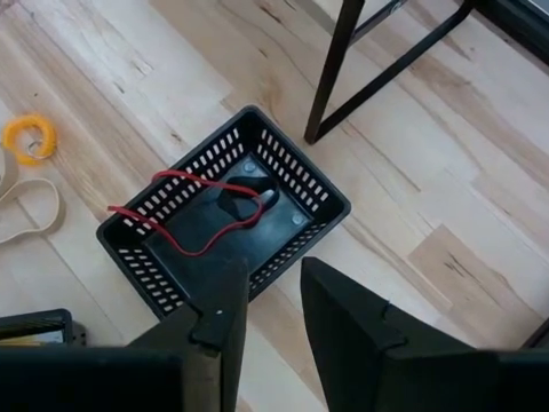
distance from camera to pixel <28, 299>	297 mm
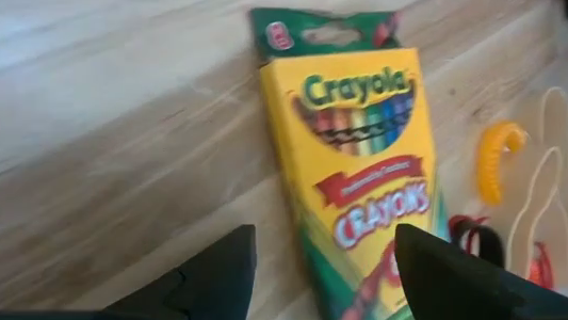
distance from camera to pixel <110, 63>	88 mm
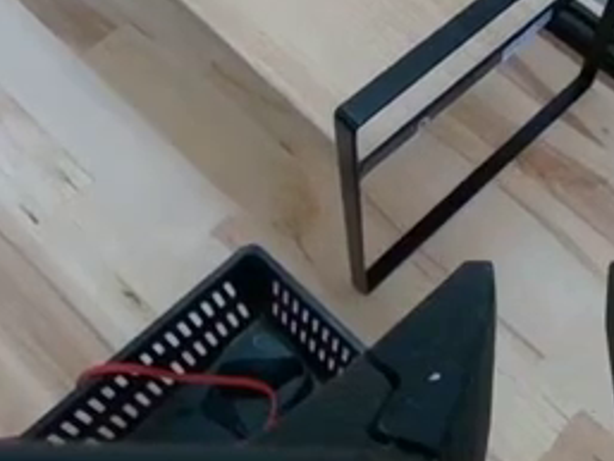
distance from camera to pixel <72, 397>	373 mm
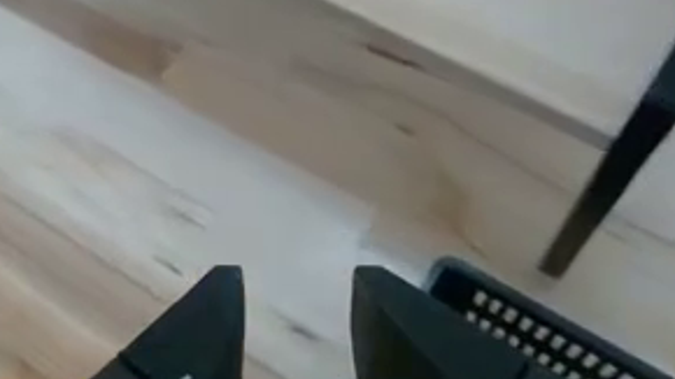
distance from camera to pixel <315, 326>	374 mm
